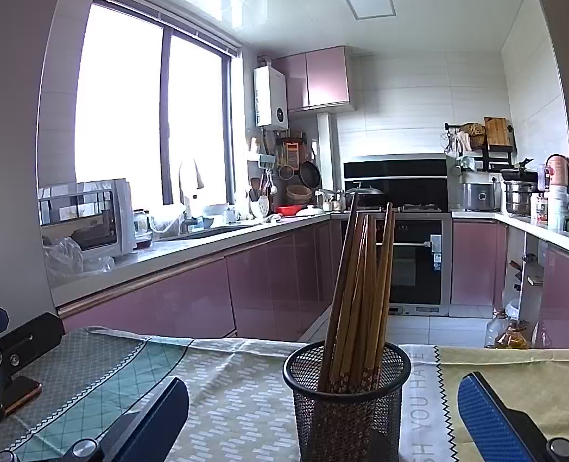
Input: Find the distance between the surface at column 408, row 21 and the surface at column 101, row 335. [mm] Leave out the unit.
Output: 2710
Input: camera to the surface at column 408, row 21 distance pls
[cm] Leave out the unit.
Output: 208.9
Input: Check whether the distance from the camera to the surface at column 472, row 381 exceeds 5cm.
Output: yes
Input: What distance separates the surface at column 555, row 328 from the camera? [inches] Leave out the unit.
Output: 35.1
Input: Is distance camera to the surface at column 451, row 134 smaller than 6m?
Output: yes
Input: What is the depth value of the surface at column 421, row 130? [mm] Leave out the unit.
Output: 2704
